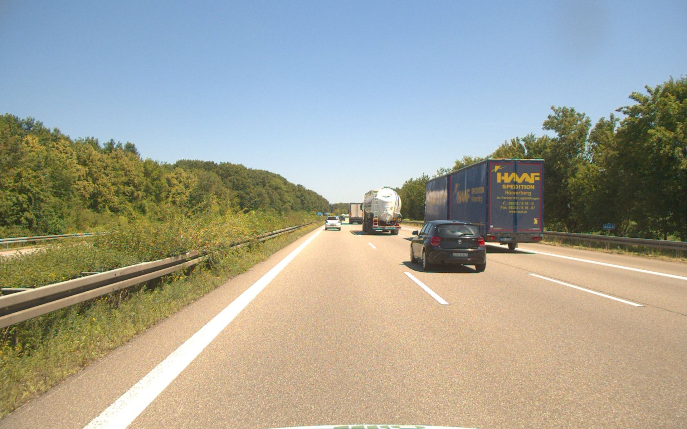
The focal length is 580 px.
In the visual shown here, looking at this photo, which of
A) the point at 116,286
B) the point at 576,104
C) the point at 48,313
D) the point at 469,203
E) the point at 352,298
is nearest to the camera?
the point at 48,313

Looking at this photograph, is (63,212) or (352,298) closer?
(352,298)

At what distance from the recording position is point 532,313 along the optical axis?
366 inches

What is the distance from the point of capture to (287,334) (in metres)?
7.46

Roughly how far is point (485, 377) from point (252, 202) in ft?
51.4

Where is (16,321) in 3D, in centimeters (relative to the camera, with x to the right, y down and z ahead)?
(-326, 103, 567)

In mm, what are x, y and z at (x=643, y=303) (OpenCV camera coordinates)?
(5348, 1598, 10479)

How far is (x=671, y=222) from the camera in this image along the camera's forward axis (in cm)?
3195

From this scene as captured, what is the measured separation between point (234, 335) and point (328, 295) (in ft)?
13.0

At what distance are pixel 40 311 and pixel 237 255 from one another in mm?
9887

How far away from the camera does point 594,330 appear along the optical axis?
8.00 meters

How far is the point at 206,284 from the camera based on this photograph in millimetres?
11838

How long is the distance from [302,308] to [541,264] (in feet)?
39.1

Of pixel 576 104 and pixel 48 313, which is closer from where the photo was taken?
pixel 48 313

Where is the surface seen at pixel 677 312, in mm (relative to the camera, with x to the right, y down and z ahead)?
(5409, 1598, 9513)

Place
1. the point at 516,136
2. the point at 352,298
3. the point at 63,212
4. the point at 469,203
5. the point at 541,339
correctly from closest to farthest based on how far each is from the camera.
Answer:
the point at 541,339, the point at 352,298, the point at 469,203, the point at 63,212, the point at 516,136

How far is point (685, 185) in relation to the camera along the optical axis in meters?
28.7

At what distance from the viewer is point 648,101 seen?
32.3 metres

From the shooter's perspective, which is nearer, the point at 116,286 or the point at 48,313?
the point at 48,313

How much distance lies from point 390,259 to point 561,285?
8247mm

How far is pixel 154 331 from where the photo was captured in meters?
7.68

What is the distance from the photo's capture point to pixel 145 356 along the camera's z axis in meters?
6.20

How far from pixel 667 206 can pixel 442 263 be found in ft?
72.9
